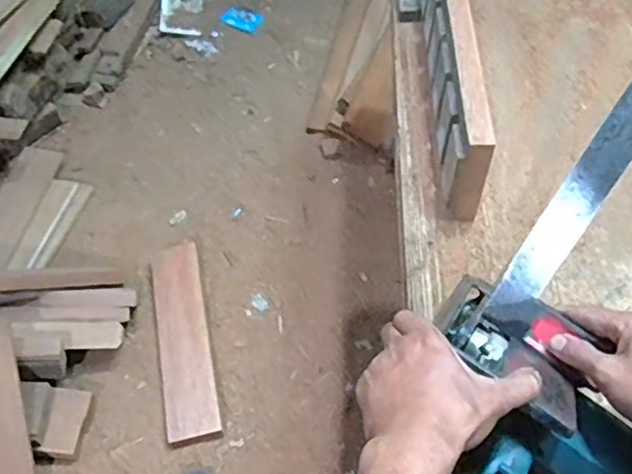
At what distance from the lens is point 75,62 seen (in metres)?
1.96

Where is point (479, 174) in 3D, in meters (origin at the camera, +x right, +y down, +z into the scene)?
(0.188, -0.071, 0.742)

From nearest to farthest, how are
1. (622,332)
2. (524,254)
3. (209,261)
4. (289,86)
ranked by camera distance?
(622,332) → (524,254) → (209,261) → (289,86)

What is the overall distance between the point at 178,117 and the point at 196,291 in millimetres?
618

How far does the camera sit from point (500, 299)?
1.940ft

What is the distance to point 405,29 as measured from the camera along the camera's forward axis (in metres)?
1.06

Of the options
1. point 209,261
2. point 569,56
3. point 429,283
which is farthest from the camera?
point 209,261

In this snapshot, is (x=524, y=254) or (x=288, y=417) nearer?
(x=524, y=254)

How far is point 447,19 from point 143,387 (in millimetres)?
965

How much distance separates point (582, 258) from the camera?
0.78m

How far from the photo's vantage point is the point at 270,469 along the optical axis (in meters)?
1.28

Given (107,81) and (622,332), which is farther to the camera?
(107,81)

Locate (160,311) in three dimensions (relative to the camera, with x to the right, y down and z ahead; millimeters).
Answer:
(-352, 168, 1461)

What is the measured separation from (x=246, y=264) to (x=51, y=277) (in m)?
0.44

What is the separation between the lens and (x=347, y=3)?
2.03m

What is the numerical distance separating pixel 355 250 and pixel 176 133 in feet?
2.21

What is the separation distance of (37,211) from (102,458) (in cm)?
69.1

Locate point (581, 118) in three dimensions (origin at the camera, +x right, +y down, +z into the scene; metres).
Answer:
(0.375, -0.167, 0.914)

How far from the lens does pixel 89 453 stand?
1.29 metres

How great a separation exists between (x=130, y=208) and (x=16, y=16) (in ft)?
1.78

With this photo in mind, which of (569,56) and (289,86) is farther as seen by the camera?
(289,86)

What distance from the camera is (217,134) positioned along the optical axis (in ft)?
5.92

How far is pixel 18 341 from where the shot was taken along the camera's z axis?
1.28m
